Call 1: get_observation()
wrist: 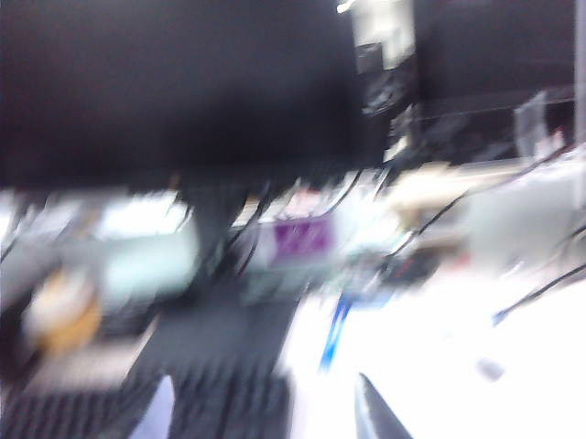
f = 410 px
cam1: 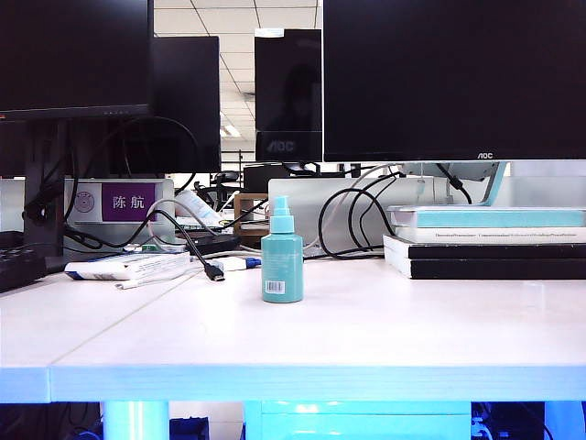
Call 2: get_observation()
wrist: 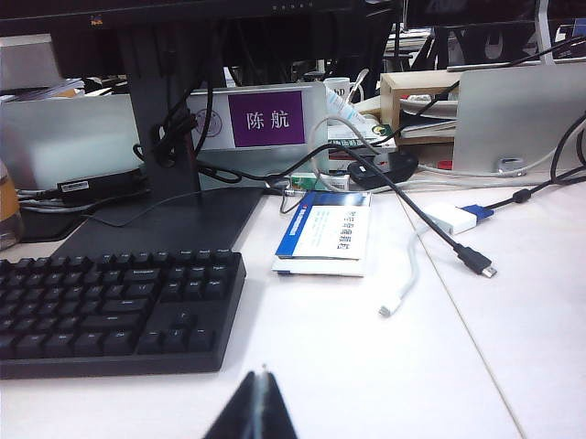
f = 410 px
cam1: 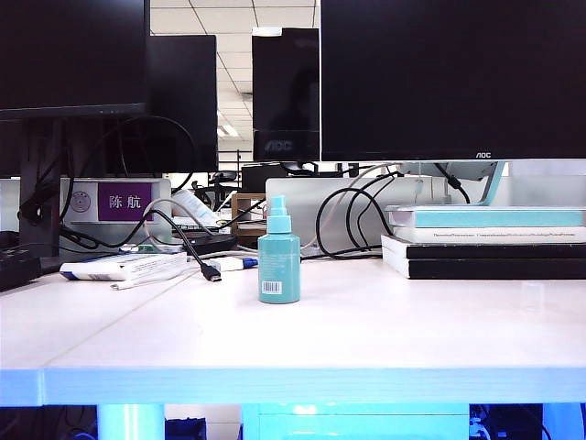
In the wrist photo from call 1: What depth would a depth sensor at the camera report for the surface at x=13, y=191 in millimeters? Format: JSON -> {"result_mm": 589}
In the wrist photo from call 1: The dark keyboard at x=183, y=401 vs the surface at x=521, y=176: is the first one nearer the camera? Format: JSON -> {"result": true}
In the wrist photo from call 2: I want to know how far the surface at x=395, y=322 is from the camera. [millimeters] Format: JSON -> {"result_mm": 368}
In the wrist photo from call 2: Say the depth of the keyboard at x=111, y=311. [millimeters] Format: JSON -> {"result_mm": 361}
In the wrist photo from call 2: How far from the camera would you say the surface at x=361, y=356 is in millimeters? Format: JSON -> {"result_mm": 334}
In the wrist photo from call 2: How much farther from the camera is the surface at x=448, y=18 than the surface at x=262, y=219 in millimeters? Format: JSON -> {"result_mm": 138}
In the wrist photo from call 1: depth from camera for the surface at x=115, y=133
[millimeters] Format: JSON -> {"result_mm": 542}
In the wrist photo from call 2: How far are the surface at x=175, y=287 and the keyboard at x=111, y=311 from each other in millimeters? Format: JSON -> {"result_mm": 56}
